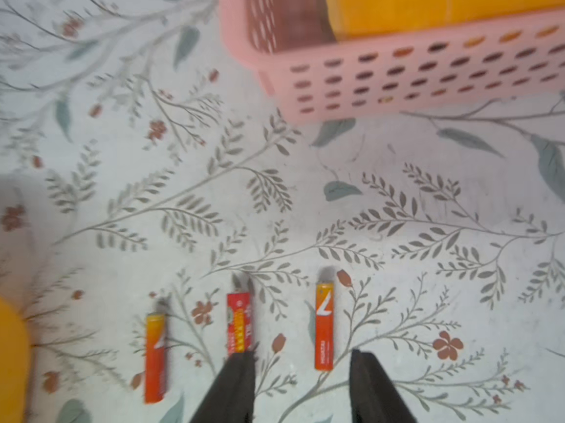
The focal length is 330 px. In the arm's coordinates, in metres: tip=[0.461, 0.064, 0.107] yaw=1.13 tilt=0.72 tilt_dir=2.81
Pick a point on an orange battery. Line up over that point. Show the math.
Orange battery: at (326, 287)
Going straight down, the gripper lands at: (317, 328)
Error right in the image ≈ 0.005 m
Error up in the image ≈ 0.021 m
Image right, in the arm's axes = (cos(yaw), sin(yaw)) = (cos(1.13), sin(1.13)) = (0.427, 0.904)
Image up, in the arm's axes = (-sin(yaw), cos(yaw)) = (-0.904, 0.427)
Move = error right × image right + error up × image up = 0.005 × (0.427, 0.904) + 0.021 × (-0.904, 0.427) = (-0.017, 0.013) m
Target = tip + move = (0.461, 0.064) + (-0.017, 0.013) = (0.444, 0.077) m
Distance to move = √((-0.017)² + 0.013²) = 0.021 m
Lined up already (within 0.02 m)? 0.021 ≥ 0.02, so no
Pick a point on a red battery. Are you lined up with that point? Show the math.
Red battery: at (238, 301)
Going straight down, the gripper lands at: (317, 328)
Error right in the image ≈ -0.044 m
Error up in the image ≈ 0.014 m
Image right, in the arm's axes = (cos(yaw), sin(yaw)) = (cos(1.13), sin(1.13)) = (0.427, 0.904)
Image up, in the arm's axes = (-sin(yaw), cos(yaw)) = (-0.904, 0.427)
Move = error right × image right + error up × image up = -0.044 × (0.427, 0.904) + 0.014 × (-0.904, 0.427) = (-0.031, -0.034) m
Target = tip + move = (0.461, 0.064) + (-0.031, -0.034) = (0.430, 0.030) m
Distance to move = √((-0.031)² + (-0.034)²) = 0.046 m
Lined up (within 0.02 m)? 0.046 ≥ 0.02, so no
